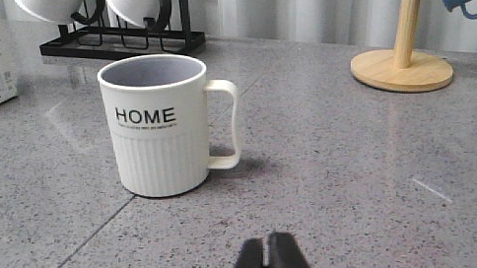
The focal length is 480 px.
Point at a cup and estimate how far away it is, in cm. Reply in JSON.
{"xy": [155, 94], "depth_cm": 34.5}
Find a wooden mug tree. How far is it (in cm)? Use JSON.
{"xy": [399, 69], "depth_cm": 61.9}
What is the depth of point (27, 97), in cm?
59.7
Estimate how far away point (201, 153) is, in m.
0.396
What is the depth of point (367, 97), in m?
0.575
